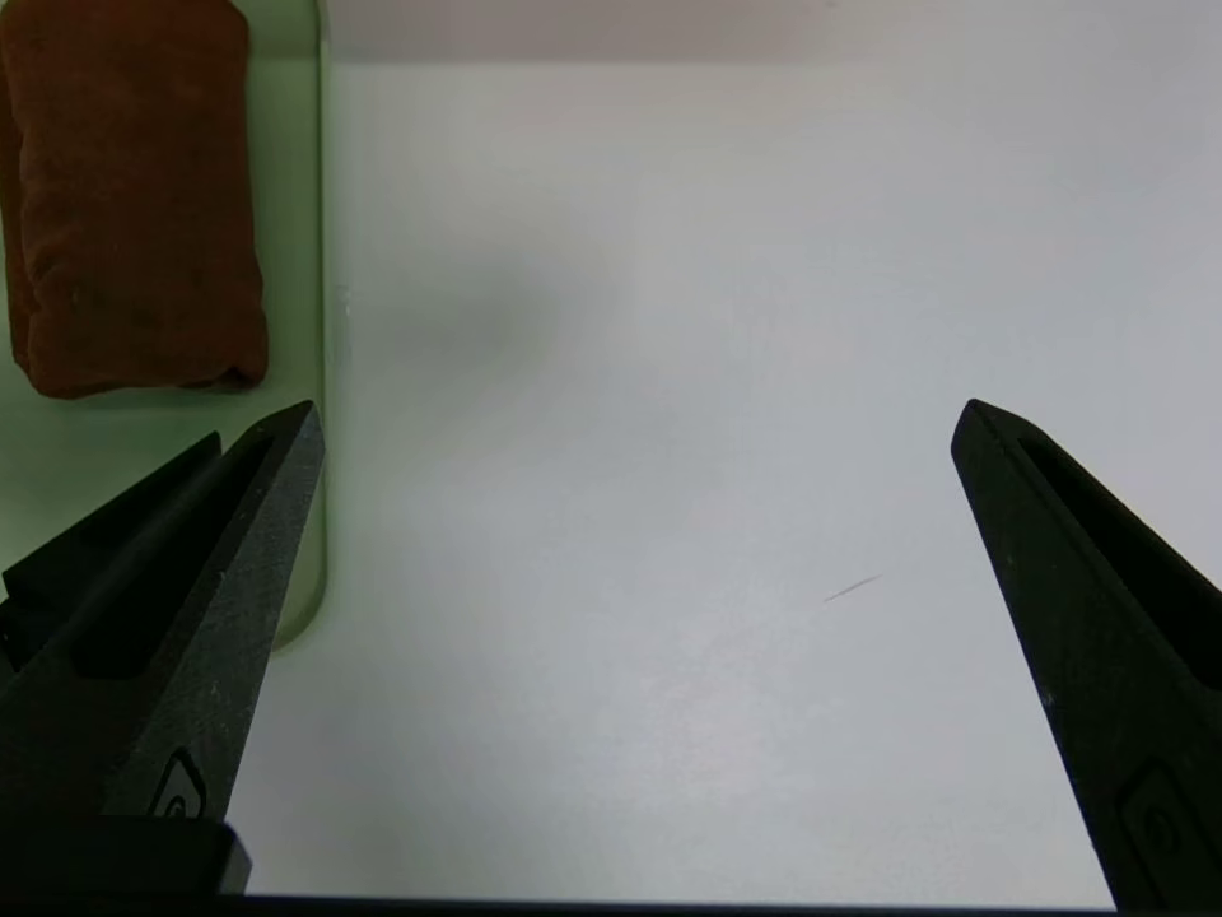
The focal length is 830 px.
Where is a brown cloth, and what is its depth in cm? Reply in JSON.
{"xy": [113, 71], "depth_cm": 25.3}
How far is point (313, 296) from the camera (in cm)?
31.4
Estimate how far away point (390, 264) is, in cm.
31.8
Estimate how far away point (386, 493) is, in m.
0.317
